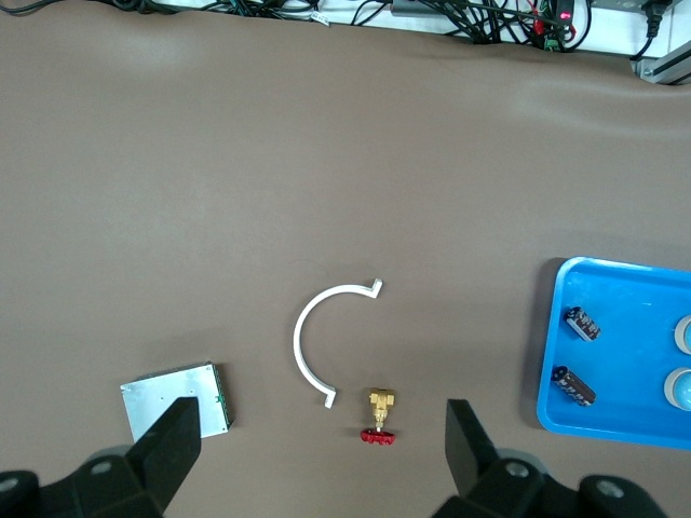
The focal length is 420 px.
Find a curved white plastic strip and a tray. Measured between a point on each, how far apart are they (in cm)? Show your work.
Curved white plastic strip: at (349, 288), depth ≈ 60.2 cm
Tray: at (637, 302), depth ≈ 64.3 cm
Offset across the image ≈ 44.8 cm
Depth offset = 64.3 − 60.2 = 4.1 cm
Total distance = √(offset across the image² + depth offset²) = √(44.8² + 4.1²) = 45.0 cm
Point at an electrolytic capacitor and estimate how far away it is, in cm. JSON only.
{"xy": [565, 378], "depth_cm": 61.1}
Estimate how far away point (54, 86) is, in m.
0.602
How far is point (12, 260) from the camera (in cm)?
60.2
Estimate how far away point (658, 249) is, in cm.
64.6
